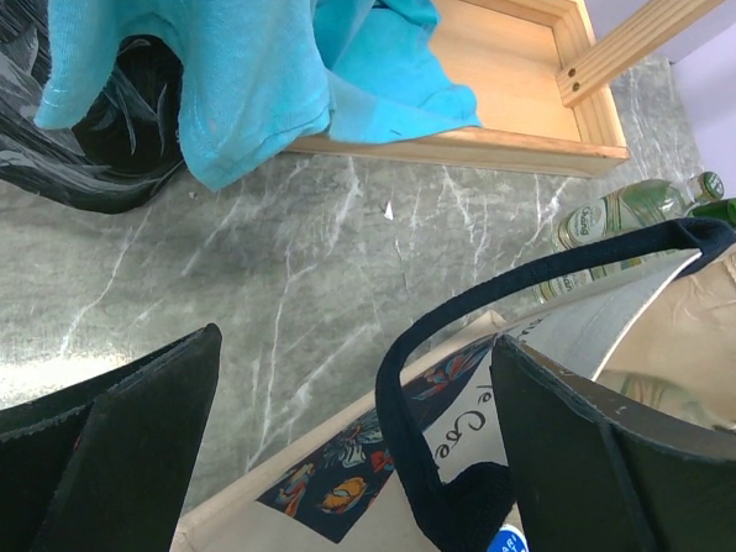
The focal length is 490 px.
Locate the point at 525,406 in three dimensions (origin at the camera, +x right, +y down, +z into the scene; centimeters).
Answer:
(3.7, 3.1, 11.3)

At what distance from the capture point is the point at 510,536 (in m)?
0.192

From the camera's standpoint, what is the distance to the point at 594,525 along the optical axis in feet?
0.255

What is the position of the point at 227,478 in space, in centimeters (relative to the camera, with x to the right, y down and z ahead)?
(-10.0, 14.4, 34.1)

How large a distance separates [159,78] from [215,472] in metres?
0.259

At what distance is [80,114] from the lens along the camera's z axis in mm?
154

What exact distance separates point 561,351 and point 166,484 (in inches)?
6.08

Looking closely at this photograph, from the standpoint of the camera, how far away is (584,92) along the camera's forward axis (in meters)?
0.600

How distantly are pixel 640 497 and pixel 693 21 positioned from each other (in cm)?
59.7

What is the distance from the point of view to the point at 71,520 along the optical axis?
0.255 feet

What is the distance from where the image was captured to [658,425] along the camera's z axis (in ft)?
0.254

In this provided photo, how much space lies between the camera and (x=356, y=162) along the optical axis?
463 millimetres

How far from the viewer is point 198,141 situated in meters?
0.204

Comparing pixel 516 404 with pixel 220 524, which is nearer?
pixel 516 404

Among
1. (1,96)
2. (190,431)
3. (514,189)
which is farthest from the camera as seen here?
(514,189)

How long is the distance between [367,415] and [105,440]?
289mm

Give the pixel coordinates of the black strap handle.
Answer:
[395, 403]

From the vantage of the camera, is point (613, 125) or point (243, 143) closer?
point (243, 143)
